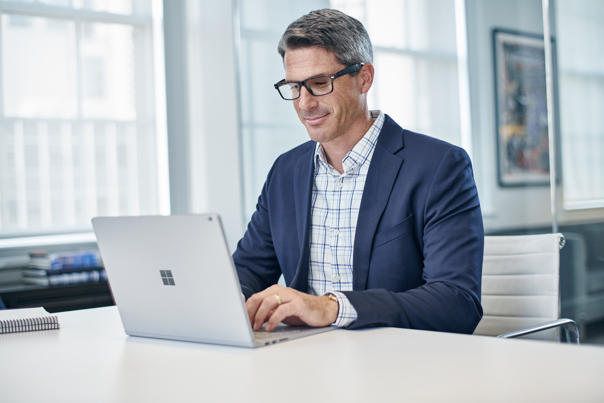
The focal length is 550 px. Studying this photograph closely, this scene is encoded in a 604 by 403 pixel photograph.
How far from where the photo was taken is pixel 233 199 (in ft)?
12.3

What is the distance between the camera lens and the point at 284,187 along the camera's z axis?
1.72m

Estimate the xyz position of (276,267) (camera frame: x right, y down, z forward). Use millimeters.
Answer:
(-83, 213, 1757)

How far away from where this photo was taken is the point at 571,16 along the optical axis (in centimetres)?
252

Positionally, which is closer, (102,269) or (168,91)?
(102,269)

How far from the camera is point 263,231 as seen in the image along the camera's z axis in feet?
5.76

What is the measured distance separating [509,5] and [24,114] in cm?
293

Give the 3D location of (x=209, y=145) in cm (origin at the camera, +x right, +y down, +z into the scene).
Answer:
(-63, -38, 372)

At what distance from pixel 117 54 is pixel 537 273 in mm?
3210

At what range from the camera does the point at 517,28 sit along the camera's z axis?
8.89 ft

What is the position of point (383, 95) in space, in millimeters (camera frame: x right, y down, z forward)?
(554, -720, 3715)

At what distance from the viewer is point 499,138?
287 cm

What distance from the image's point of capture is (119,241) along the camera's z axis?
1.11m

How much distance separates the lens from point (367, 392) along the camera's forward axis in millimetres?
738

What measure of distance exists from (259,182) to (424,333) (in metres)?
2.84

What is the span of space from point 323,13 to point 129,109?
263 centimetres

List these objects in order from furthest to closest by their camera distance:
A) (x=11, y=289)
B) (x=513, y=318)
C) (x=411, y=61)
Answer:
(x=411, y=61)
(x=11, y=289)
(x=513, y=318)

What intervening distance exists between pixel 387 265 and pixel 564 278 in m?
1.55

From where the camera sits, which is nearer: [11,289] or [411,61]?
[11,289]

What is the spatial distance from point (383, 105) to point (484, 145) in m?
0.95

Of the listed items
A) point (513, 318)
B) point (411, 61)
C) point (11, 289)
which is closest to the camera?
point (513, 318)

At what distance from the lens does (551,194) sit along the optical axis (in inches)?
104
